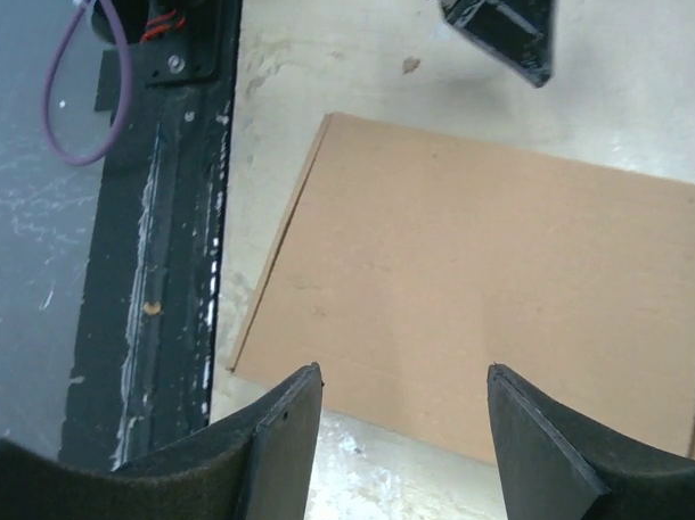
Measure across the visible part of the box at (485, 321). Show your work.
True size ≈ 17.9 cm
Endpoints: (459, 452), (521, 151)
Size in pixels = √((521 − 459)² + (452 − 151)²) = 307 px
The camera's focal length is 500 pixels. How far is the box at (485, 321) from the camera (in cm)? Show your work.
Depth = focal length × true size / size in pixels = 500 × 17.9 / 307 = 29.2 cm
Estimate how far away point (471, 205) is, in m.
0.298
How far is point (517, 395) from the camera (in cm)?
11.3
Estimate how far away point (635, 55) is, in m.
0.374
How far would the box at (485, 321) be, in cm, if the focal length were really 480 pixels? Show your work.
Depth = focal length × true size / size in pixels = 480 × 17.9 / 307 = 28.0 cm
